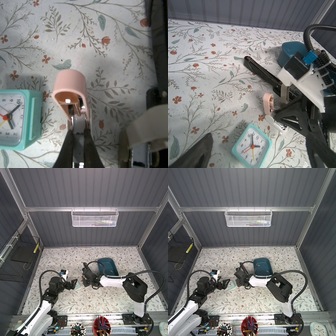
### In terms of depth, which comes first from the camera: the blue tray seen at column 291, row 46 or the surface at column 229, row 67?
The surface at column 229, row 67.

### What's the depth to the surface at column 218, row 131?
Roughly 20.7 centimeters.

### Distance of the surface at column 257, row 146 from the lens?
Roughly 18.6 centimeters.

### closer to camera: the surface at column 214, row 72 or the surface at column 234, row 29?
The surface at column 214, row 72.

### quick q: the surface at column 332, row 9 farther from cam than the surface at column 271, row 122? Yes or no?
Yes.

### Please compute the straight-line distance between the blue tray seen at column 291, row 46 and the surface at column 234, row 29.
Roughly 28.1 centimeters.

